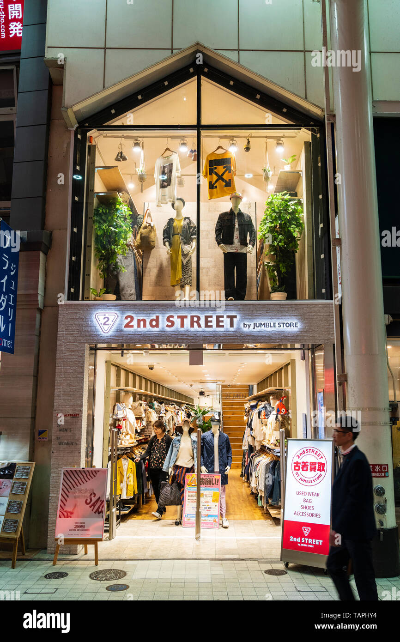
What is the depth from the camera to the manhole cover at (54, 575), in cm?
574.2
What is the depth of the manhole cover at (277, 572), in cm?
588.3
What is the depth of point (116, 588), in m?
5.258
